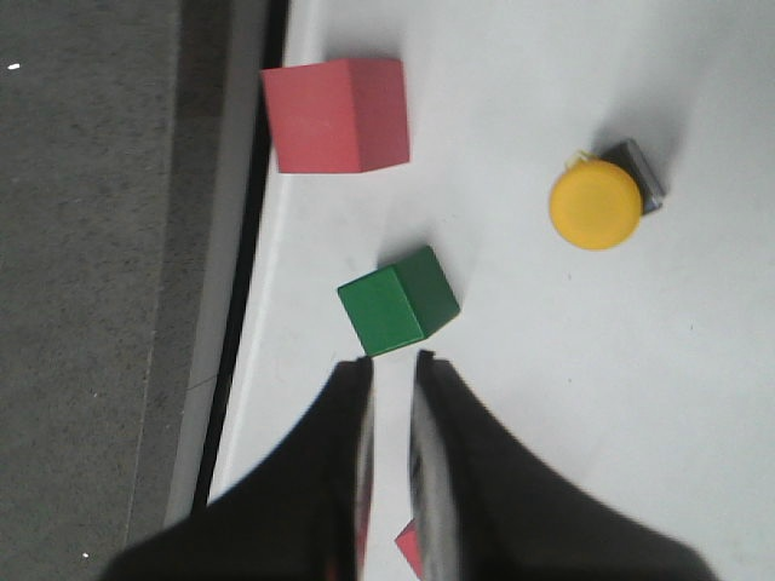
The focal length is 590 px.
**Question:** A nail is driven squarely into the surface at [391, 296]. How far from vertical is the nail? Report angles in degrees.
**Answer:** 1 deg

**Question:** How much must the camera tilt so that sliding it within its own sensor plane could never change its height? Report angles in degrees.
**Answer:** 37 deg

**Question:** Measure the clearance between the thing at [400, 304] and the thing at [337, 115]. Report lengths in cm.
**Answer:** 5 centimetres

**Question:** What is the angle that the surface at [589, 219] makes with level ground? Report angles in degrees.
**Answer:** 3 deg

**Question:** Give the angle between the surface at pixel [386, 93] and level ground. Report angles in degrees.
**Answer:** 90 deg

